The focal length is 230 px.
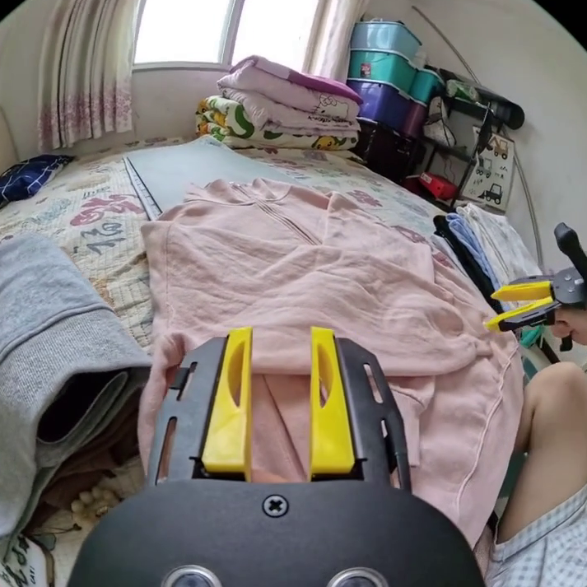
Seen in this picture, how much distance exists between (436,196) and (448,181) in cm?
36.5

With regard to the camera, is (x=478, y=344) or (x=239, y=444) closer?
(x=239, y=444)

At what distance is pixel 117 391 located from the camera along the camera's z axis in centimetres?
16.0

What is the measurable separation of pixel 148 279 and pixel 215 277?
0.135m

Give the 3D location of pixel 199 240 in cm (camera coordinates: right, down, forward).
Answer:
(-15.2, -9.0, 35.9)

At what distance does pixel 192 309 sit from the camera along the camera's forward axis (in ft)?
0.893

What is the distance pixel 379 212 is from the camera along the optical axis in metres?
0.825

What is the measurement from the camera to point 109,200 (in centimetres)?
52.4

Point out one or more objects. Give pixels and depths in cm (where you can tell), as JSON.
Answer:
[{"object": "grey garment", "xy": [7, 350]}, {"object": "window", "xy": [230, 3]}, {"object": "bed", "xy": [90, 207], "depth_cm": 48.2}]

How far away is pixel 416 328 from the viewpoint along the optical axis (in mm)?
317

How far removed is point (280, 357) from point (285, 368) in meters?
0.013

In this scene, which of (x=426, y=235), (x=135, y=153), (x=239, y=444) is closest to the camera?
(x=239, y=444)

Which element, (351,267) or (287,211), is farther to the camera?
(287,211)

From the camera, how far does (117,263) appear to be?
0.362 meters

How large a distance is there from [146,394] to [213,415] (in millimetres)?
141

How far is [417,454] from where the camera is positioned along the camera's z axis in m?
0.176

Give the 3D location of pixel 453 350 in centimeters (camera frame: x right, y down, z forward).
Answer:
(25.1, 8.0, 30.6)

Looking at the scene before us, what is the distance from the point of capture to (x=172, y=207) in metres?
0.440
